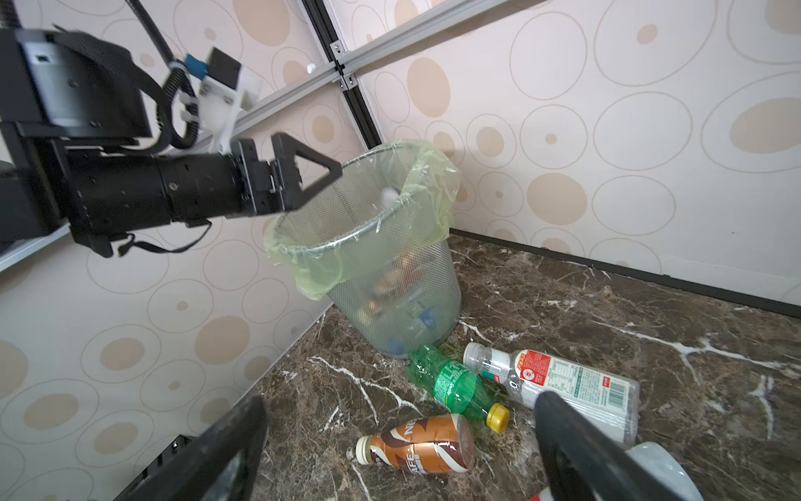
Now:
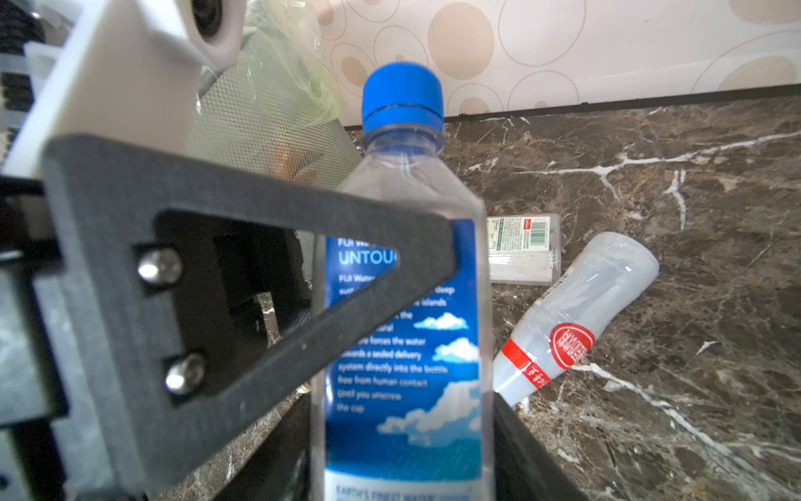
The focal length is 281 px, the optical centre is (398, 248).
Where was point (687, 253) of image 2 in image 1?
[774, 466]
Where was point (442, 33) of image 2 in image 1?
[542, 189]
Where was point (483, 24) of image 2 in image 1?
[579, 192]
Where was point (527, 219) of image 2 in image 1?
[606, 377]
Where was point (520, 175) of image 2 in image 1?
[598, 325]
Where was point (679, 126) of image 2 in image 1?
[767, 332]
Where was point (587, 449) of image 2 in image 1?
out of view
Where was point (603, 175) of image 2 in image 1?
[683, 354]
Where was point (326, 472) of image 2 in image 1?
out of view
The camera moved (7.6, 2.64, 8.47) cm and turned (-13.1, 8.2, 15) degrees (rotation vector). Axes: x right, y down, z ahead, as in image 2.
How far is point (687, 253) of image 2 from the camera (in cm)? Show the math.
Match in image 1: (774, 466)
Lens distortion: small, but non-square pixels can throw off triangulation
Depth by eye ≈ 26.5 cm
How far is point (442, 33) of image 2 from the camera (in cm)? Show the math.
Match in image 1: (542, 189)
Lens distortion: small, but non-square pixels can throw off triangulation
Depth by eye ≈ 42.6 cm
